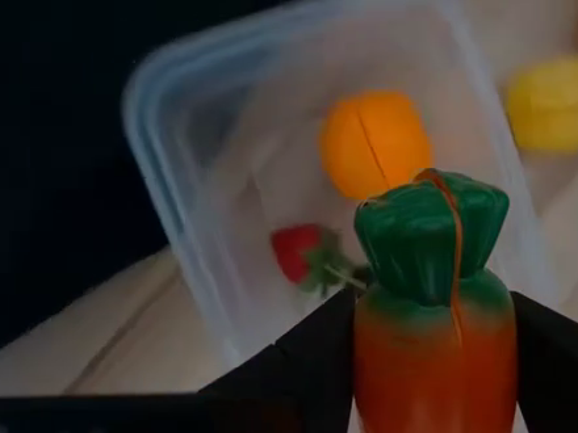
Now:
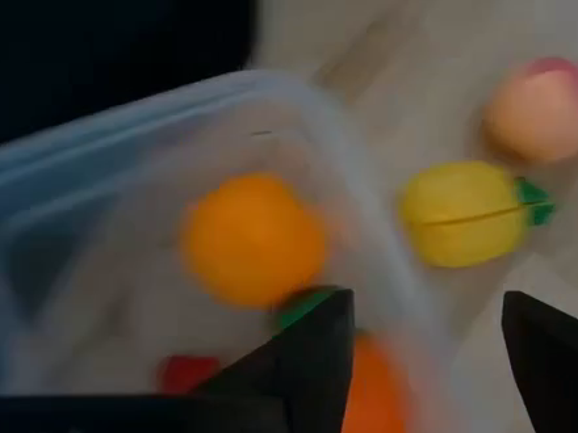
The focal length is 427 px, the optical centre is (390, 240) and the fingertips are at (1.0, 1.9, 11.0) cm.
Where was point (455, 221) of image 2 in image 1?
[562, 108]
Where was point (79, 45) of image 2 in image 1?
out of view
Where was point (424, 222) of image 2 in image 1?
[536, 107]
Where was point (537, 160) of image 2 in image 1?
out of view
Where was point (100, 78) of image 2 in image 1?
out of view
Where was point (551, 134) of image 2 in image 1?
out of view
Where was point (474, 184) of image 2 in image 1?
out of view
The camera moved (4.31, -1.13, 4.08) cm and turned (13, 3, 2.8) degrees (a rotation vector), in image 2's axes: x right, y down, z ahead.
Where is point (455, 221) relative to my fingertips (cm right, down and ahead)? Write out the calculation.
Match in image 1: (562, 108)
Lens distortion: small
With the camera's turn undone = (562, 108) rotated by (-13, -3, -2.8) degrees = (526, 203)
Shift in x = 526 - 455 = 71 px
Pixels from centre = 526 - 390 = 136 px
Depth = (focal length * move right - pixels from centre * move ahead) / shift = (427 * 4.31 - 136 * 4.08) / 71 = (1840.37 - 554.88) / 71 = 1285.49 / 71 = 18.1 cm
Right of the camera = (x - centre x) * depth / focal length = (455 - 390) * 18.1 / 427 = 2.8 cm
Down from the camera = (y - centre y) * depth / focal length = (221 - 240) * 18.1 / 427 = -0.8 cm
From the fingertips = (right, down, depth) - fingertips = (2.8, -0.8, 18.1) - (1.0, 1.9, 11.0) = (1.8, -2.7, 7.1) cm
Would the fingertips close on that exact spot? no
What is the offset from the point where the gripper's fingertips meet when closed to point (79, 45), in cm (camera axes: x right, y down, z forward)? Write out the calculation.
Match in image 1: out of view, so can't triangulate
Depth: about 15.2 cm
Right of the camera: about -11.2 cm
Down from the camera: about -7.1 cm
From the fingertips = (right, down, depth) - fingertips = (-11.2, -7.1, 15.2) - (1.0, 1.9, 11.0) = (-12.2, -9.0, 4.2) cm
Would the fingertips close on that exact spot? no
